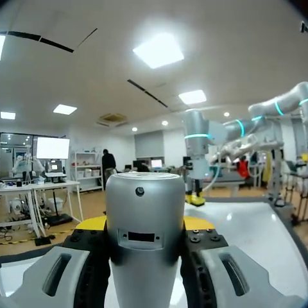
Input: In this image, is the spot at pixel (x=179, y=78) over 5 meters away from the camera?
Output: No
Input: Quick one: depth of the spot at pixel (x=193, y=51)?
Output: Estimated at 1.61 meters.
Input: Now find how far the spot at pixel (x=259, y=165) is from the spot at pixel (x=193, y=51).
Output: The distance is about 4.32 meters.
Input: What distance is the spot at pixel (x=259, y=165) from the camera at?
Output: I'd estimate 3.78 meters.
